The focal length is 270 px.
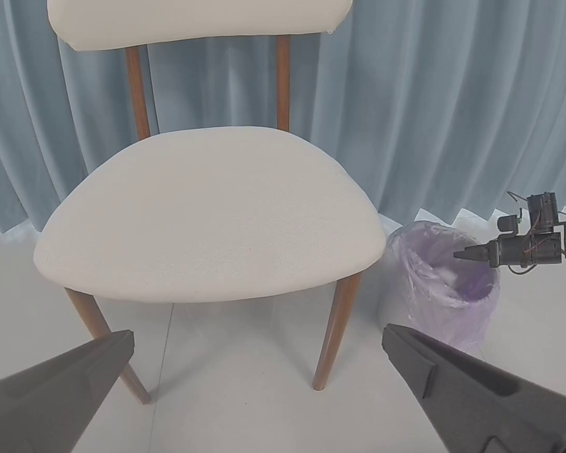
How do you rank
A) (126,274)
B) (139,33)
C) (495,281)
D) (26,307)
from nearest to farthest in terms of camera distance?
(126,274), (139,33), (495,281), (26,307)

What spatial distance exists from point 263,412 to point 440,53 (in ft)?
3.056

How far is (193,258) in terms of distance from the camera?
241mm

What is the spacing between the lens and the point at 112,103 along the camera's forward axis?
0.545 m

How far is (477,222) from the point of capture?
0.987 meters

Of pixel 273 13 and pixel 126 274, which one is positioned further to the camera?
pixel 273 13

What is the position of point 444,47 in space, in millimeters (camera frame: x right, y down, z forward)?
(420, -436, 541)

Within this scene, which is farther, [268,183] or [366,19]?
[366,19]

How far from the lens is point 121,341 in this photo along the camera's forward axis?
8.3cm

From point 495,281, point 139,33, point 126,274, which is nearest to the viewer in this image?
point 126,274

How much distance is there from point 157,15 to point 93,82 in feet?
1.077

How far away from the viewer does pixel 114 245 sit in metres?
0.241

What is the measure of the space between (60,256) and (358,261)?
0.302 m

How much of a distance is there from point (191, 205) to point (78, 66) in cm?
52.1

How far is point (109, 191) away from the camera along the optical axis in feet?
0.983

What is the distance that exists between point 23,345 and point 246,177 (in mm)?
748

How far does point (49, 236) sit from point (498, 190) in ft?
4.215

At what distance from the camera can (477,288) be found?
50.6 centimetres

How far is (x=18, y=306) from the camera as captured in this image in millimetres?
553

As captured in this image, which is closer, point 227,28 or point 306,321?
point 227,28

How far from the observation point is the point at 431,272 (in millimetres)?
483

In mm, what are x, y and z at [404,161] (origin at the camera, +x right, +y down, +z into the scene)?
(381, -193, 792)

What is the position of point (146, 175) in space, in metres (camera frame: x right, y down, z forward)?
(-0.186, -0.067, 0.335)
